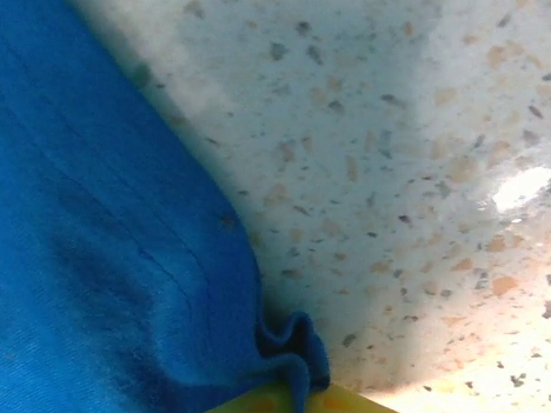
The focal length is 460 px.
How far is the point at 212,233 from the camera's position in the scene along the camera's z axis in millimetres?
78

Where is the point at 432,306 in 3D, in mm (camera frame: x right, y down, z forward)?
(29, 18, 82)

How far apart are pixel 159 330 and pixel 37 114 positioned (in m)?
0.04

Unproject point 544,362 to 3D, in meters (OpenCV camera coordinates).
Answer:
(0.052, 0.030, 0.084)

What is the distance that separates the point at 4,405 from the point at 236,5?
9.3cm

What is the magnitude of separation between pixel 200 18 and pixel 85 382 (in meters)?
0.07

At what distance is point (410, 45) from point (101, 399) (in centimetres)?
8.7

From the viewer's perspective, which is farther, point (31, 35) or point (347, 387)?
point (347, 387)

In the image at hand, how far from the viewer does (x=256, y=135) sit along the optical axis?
0.240ft

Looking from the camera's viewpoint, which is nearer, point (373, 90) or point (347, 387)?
point (373, 90)

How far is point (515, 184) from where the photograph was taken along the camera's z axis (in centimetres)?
7.2

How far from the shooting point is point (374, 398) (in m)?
0.09

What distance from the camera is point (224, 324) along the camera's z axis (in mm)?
82

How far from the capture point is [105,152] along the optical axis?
7.5 centimetres

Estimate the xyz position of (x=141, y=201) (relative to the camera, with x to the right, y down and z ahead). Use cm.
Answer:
(-2.2, -0.1, 7.7)

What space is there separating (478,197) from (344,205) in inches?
0.85

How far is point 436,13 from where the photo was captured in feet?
0.21

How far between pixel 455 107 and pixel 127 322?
0.07 metres

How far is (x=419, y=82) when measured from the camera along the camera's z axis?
0.07m

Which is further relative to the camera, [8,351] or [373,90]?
[8,351]

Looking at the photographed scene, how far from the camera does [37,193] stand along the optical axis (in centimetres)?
7.8
